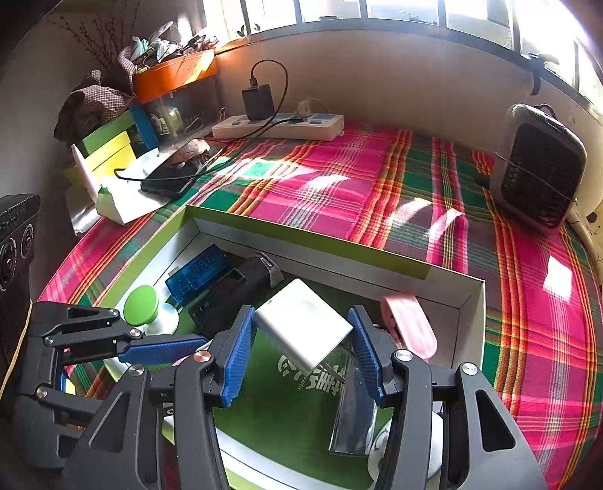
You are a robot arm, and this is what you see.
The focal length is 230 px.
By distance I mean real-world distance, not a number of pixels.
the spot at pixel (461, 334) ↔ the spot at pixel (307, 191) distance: 0.20 m.
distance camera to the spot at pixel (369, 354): 0.08 m.
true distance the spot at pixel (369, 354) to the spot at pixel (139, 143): 0.65 m.
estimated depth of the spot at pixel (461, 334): 0.11 m.
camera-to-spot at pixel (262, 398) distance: 0.12 m.
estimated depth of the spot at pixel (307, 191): 0.24 m.
